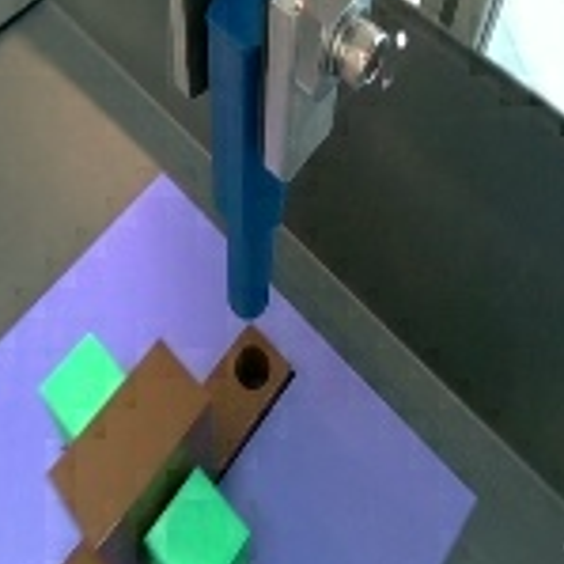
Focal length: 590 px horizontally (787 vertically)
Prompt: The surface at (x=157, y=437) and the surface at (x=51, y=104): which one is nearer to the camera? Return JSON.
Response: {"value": "surface at (x=157, y=437)"}

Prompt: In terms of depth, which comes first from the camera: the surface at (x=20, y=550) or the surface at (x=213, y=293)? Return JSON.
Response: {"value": "surface at (x=20, y=550)"}

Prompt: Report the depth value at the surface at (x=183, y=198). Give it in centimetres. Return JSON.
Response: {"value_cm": 36.8}

